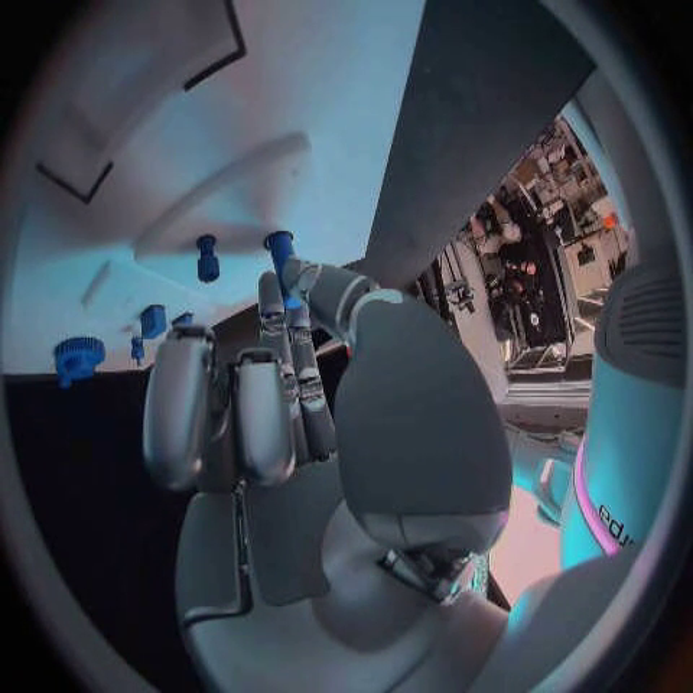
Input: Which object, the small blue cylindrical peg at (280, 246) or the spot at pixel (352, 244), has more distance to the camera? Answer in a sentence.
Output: As for the small blue cylindrical peg at (280, 246) and the spot at pixel (352, 244), the farther away is the spot at pixel (352, 244).
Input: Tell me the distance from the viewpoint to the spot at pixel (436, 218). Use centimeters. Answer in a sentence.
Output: The spot at pixel (436, 218) appears at a camera distance of 21.0 cm.
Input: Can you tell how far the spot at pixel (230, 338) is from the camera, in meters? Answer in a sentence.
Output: The spot at pixel (230, 338) sits 0.311 m from the camera.
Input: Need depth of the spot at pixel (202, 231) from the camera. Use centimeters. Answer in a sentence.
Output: In camera coordinates, the spot at pixel (202, 231) has a depth of 9.0 cm.
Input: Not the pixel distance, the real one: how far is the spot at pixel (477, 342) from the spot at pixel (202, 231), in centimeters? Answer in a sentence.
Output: The real-world distance between the spot at pixel (477, 342) and the spot at pixel (202, 231) is approximately 309.4 cm.
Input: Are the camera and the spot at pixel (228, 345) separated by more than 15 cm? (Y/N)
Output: Y
